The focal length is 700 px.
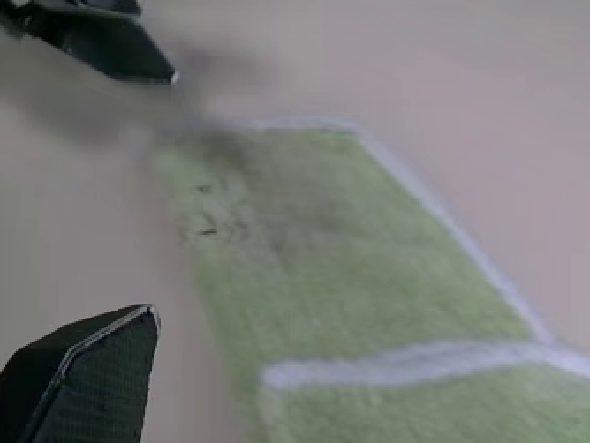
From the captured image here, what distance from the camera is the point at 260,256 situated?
11.08 inches

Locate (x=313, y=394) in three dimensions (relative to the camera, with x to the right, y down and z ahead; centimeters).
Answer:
(0.6, 5.5, 21.9)

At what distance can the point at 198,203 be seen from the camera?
1.010 ft

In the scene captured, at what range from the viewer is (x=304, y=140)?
0.361m

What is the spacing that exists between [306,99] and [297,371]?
20.6 centimetres

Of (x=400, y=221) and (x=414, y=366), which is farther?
(x=400, y=221)

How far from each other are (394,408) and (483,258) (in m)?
0.102

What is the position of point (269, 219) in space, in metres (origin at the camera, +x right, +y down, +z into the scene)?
(-0.011, 0.000, 0.302)

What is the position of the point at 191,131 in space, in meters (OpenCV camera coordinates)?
(-0.051, -0.045, 0.359)

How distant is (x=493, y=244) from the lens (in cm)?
30.3

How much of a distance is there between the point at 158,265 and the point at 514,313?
0.457 ft

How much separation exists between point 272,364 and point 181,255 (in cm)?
6.8

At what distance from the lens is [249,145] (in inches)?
13.85

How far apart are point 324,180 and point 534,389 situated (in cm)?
14.3

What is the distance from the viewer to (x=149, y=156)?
1.103ft

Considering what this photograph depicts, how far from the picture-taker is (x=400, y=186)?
33.4 centimetres

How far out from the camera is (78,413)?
73 mm

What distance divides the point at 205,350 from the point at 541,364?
0.391 ft

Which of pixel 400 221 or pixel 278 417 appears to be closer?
pixel 278 417

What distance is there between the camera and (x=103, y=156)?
333mm
